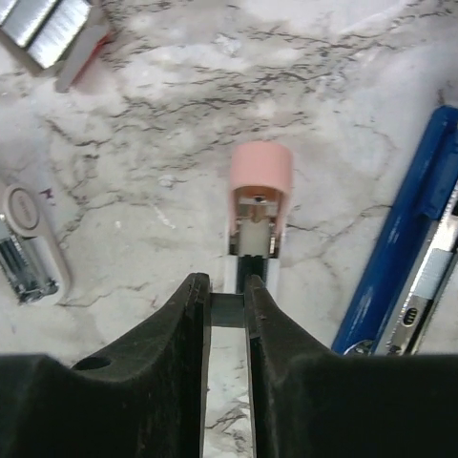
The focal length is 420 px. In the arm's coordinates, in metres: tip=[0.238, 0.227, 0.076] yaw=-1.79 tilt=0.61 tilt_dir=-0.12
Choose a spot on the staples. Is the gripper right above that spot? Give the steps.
Staples: pixel (226, 307)
Where the gripper would land: (237, 248)
Error right in the image: about -0.002 m
Error up in the image: about -0.012 m
Image right, in the arm's axes = (cos(yaw), sin(yaw)) = (cos(-1.79), sin(-1.79)) = (-0.217, -0.976)
Image up, in the arm's axes = (-sin(yaw), cos(yaw)) = (0.976, -0.217)
Move = error right * image right + error up * image up = -0.002 * (-0.217, -0.976) + (-0.012) * (0.976, -0.217) = (-0.011, 0.005) m
Target = tip + move = (0.238, 0.227) + (-0.011, 0.005) = (0.227, 0.232) m
Length of the move = sqrt((-0.011)^2 + 0.005^2) = 0.012 m
Lined up (within 0.02 m)? 0.012 < 0.02, so yes
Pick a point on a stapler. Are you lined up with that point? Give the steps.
Stapler: pixel (260, 191)
Where the gripper would land: (237, 248)
Error right in the image: about 0.012 m
Error up in the image: about 0.034 m
Image right, in the arm's axes = (cos(yaw), sin(yaw)) = (cos(-1.79), sin(-1.79)) = (-0.217, -0.976)
Image up, in the arm's axes = (-sin(yaw), cos(yaw)) = (0.976, -0.217)
Move = error right * image right + error up * image up = 0.012 * (-0.217, -0.976) + 0.034 * (0.976, -0.217) = (0.031, -0.019) m
Target = tip + move = (0.238, 0.227) + (0.031, -0.019) = (0.269, 0.208) m
Length of the move = sqrt(0.031^2 + (-0.019)^2) = 0.036 m
Lined up (within 0.02 m)? 0.036 >= 0.02, so no
